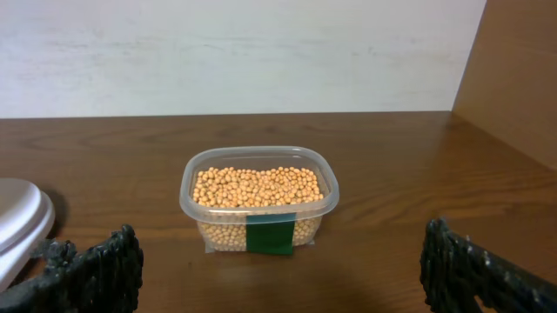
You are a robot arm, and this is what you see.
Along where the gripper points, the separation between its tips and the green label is 148 millimeters.
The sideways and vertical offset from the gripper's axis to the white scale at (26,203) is 264 millimeters to the left and 98 millimeters down.
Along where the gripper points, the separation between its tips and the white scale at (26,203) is 173 millimeters.
